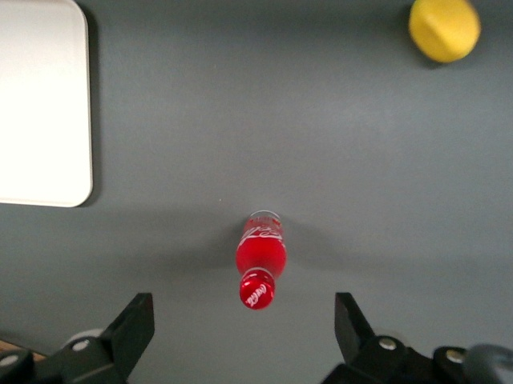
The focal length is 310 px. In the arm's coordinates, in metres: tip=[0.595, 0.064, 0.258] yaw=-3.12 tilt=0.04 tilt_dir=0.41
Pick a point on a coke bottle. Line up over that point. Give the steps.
Coke bottle: at (260, 268)
Going straight down, the gripper lands at: (260, 204)
Gap right in the image ≈ 0.005 m
Gap up in the image ≈ -0.026 m
Image right, in the arm's axes = (cos(yaw), sin(yaw)) = (cos(-3.12), sin(-3.12)) = (-1.000, -0.022)
Image up, in the arm's axes = (-sin(yaw), cos(yaw)) = (0.022, -1.000)
Move = gap right · image right + gap up · image up = 0.005 · (-1.000, -0.022) + (-0.026) · (0.022, -1.000) = (-0.006, 0.026) m
Target = tip + move = (0.595, 0.064) + (-0.006, 0.026) = (0.589, 0.090) m
Distance to move = √((-0.006)² + 0.026²) = 0.027 m
Lined up before moving (within 0.02 m)? 0.027 ≥ 0.02, so no
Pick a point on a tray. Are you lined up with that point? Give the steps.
Tray: at (45, 101)
Going straight down, the gripper lands at: (260, 204)
Gap right in the image ≈ -0.279 m
Gap up in the image ≈ 0.144 m
Image right, in the arm's axes = (cos(yaw), sin(yaw)) = (cos(-3.12), sin(-3.12)) = (-1.000, -0.022)
Image up, in the arm's axes = (-sin(yaw), cos(yaw)) = (0.022, -1.000)
Move = gap right · image right + gap up · image up = -0.279 · (-1.000, -0.022) + 0.144 · (0.022, -1.000) = (0.282, -0.138) m
Target = tip + move = (0.595, 0.064) + (0.282, -0.138) = (0.877, -0.074) m
Distance to move = √(0.282² + (-0.138)²) = 0.314 m
Lined up (within 0.02 m)? 0.314 ≥ 0.02, so no
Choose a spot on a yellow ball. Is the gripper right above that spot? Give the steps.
Yellow ball: at (444, 28)
Going straight down, the gripper lands at: (260, 204)
Gap right in the image ≈ 0.206 m
Gap up in the image ≈ 0.199 m
Image right, in the arm's axes = (cos(yaw), sin(yaw)) = (cos(-3.12), sin(-3.12)) = (-1.000, -0.022)
Image up, in the arm's axes = (-sin(yaw), cos(yaw)) = (0.022, -1.000)
Move = gap right · image right + gap up · image up = 0.206 · (-1.000, -0.022) + 0.199 · (0.022, -1.000) = (-0.202, -0.204) m
Target = tip + move = (0.595, 0.064) + (-0.202, -0.204) = (0.393, -0.140) m
Distance to move = √((-0.202)² + (-0.204)²) = 0.287 m
Lined up (within 0.02 m)? 0.287 ≥ 0.02, so no
